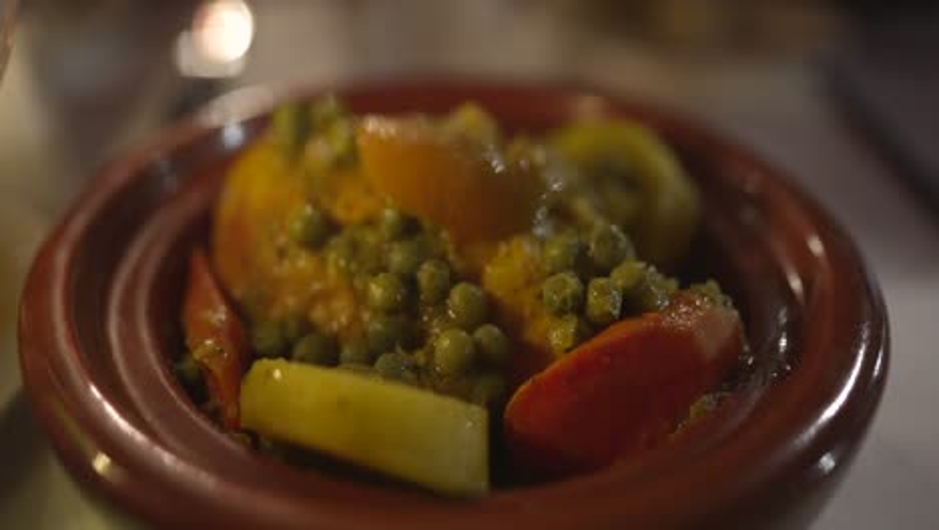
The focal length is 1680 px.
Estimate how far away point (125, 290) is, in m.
0.409
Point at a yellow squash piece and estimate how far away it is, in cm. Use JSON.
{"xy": [372, 424], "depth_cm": 34.2}
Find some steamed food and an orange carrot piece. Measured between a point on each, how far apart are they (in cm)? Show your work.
Steamed food: pixel (454, 296), depth ≈ 38.1 cm
Orange carrot piece: pixel (620, 388), depth ≈ 36.2 cm
Offset in the image plane ≈ 4.1 cm
Depth offset = 38.1 - 36.2 = 1.9 cm
Distance = √(offset in the image plane² + depth offset²) = √(4.1² + 1.9²) = 4.5 cm
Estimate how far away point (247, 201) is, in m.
0.426
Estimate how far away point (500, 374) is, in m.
0.375
